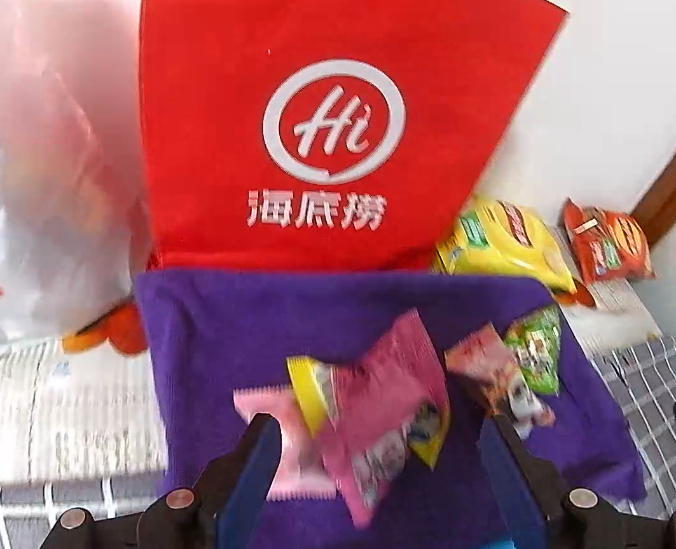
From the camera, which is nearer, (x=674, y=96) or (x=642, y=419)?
(x=642, y=419)

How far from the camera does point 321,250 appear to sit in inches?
11.45

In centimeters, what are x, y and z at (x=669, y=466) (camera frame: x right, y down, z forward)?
(32.7, 18.2, 24.7)

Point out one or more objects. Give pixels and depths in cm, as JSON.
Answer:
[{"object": "pink packet", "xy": [388, 420], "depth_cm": 19.1}, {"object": "purple towel", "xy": [236, 325], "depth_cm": 26.4}]

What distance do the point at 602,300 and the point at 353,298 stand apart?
1.165ft

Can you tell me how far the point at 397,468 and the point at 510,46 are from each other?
25.4 centimetres

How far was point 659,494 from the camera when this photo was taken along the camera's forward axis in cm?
22.4

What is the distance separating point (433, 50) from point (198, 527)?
0.23 meters

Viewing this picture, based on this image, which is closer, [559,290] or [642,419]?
[642,419]

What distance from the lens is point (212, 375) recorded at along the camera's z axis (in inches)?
9.19

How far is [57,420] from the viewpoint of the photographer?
203 millimetres

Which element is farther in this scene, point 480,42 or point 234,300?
point 234,300

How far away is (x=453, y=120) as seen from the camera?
22.9 cm

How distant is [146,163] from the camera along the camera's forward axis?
0.683ft

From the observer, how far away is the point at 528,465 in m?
0.07

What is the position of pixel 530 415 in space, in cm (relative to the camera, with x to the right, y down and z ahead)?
(13.0, 9.4, 23.0)

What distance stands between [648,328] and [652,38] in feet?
1.26

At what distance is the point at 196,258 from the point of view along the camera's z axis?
271 mm
